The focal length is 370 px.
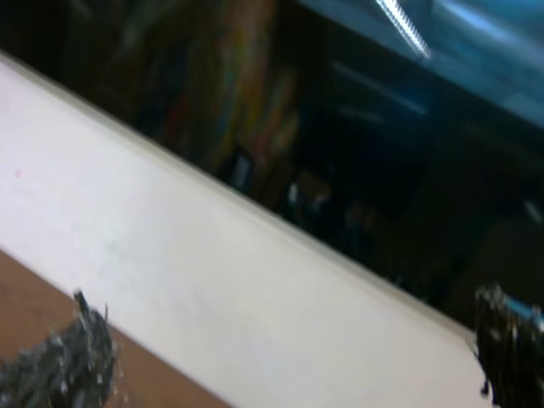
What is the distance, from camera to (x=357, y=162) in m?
0.769

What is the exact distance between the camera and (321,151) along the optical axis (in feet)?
2.561

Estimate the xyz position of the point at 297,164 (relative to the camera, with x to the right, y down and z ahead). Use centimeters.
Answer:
(5.5, -8.4, 78.7)

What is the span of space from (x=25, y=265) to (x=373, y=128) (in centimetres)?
80.9

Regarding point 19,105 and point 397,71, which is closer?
point 397,71

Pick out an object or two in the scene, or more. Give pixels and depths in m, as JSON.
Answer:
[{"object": "white strip", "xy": [207, 249], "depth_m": 0.765}]

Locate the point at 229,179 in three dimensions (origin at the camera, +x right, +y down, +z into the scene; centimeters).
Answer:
(-9.1, -5.3, 80.1)

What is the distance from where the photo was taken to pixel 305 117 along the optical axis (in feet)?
2.583

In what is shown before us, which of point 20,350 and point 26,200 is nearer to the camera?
point 20,350

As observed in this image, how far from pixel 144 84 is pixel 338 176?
1.594 feet

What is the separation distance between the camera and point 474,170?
73.4 cm

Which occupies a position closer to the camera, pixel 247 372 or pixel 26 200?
pixel 247 372

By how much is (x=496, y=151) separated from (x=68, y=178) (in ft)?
2.966

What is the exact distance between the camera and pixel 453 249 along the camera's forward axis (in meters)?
0.739

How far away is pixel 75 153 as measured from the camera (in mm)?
808

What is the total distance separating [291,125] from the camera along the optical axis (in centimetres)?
79.1

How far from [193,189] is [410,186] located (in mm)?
452

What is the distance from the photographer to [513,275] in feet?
2.382
